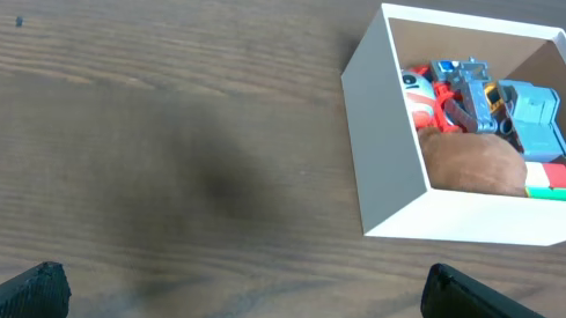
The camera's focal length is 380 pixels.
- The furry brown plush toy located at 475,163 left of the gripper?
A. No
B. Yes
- A. No
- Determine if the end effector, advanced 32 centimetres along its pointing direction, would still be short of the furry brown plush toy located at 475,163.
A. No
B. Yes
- A. No
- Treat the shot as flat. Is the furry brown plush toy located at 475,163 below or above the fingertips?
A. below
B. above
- B. above
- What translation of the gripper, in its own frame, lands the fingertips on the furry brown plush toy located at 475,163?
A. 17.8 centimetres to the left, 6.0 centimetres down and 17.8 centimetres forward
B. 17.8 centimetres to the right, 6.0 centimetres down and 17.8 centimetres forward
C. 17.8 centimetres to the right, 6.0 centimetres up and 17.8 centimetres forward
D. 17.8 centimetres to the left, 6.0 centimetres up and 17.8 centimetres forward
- B. 17.8 centimetres to the right, 6.0 centimetres down and 17.8 centimetres forward
